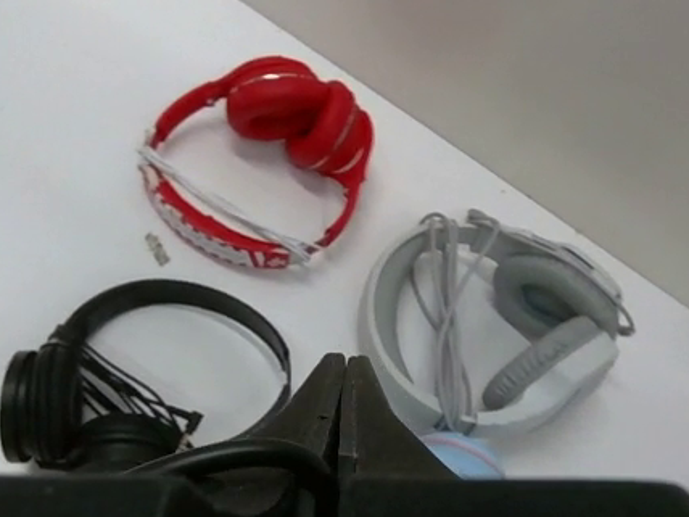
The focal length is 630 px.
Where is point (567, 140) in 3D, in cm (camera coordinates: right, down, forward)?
(22.1, -11.6, 62.1)

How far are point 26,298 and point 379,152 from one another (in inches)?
13.85

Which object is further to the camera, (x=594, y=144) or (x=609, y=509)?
(x=594, y=144)

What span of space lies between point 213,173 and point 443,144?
0.258 m

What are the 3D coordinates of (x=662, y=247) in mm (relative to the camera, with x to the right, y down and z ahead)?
(334, -12, 649)

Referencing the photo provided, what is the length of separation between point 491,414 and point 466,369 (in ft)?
0.252

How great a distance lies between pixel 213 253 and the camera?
51.0cm

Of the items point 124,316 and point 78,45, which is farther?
point 78,45

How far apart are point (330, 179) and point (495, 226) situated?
6.41 inches

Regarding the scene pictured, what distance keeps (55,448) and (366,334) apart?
23.0 cm

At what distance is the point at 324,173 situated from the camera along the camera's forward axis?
0.579m

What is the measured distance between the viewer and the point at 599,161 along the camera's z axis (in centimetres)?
61.9

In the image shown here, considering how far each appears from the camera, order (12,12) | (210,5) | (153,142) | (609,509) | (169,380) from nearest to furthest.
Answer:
(609,509), (169,380), (153,142), (12,12), (210,5)

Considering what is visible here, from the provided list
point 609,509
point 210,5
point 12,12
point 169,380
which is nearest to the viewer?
point 609,509

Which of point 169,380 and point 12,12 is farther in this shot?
point 12,12

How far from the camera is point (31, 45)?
57.1cm

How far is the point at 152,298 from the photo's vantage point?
0.473 metres

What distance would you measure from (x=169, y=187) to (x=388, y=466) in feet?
1.509

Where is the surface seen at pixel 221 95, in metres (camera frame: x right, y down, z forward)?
(-0.108, -0.143, 0.569)

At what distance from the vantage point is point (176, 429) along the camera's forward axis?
0.377 metres

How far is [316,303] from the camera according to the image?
0.527 meters

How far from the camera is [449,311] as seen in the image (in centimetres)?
52.8

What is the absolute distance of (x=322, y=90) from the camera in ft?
1.790
